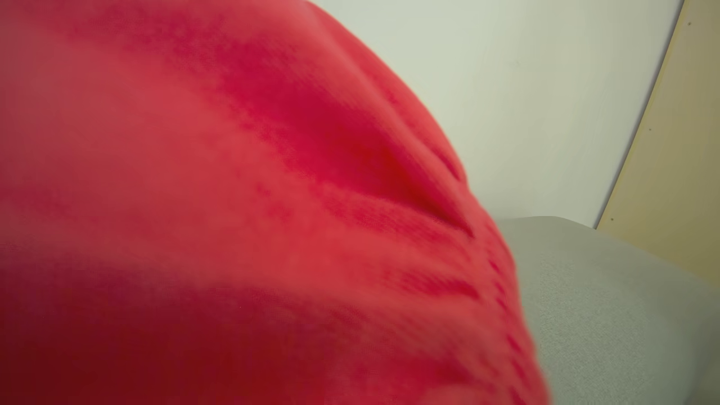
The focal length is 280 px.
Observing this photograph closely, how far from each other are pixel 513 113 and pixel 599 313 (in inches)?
26.56

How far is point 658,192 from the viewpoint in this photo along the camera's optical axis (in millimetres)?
1240

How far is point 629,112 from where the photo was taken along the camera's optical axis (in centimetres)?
114.2

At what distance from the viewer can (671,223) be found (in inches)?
48.23

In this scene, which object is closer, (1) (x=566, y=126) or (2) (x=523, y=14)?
(2) (x=523, y=14)

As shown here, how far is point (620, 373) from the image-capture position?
41.6cm

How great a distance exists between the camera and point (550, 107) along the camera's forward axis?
0.966m

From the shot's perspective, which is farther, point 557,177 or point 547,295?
point 557,177

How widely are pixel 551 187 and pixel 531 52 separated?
1.916 ft

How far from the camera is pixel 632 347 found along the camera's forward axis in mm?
460

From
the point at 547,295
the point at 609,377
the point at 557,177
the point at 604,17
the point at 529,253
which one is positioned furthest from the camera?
the point at 557,177

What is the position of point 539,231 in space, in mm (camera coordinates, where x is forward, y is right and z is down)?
(878, 566, 22)

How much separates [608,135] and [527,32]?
70.2cm

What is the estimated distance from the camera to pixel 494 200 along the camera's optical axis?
108.5cm

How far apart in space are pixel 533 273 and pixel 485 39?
647 millimetres

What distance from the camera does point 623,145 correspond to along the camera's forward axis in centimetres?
123.8

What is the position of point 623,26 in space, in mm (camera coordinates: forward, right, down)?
(910, 913, -688)
